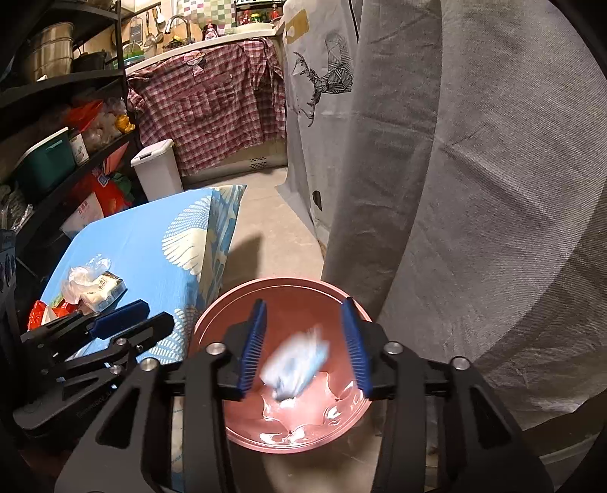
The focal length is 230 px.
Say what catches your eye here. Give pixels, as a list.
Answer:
- trash bin [288,417]
- blurred white-and-blue scrap [298,370]

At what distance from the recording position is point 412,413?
4.7 cm

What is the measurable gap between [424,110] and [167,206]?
54.1cm

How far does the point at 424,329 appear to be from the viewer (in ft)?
0.813

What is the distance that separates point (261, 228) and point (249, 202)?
229 millimetres

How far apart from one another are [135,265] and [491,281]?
1.628 feet

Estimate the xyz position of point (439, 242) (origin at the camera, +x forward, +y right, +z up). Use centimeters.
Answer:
(21.9, 14.5, 0.7)

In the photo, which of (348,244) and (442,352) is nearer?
(442,352)

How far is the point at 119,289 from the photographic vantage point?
11.14 inches

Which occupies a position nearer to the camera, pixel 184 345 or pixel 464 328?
pixel 464 328

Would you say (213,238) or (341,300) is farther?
(213,238)

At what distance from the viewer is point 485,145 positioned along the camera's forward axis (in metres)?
0.127

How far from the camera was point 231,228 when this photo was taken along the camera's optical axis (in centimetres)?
55.6

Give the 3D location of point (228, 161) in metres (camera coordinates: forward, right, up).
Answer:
(1.237, -0.433, 0.506)

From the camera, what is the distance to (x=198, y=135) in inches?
40.58

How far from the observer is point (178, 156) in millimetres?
1056

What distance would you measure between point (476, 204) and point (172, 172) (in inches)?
47.61

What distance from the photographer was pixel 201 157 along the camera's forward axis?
110.2 centimetres
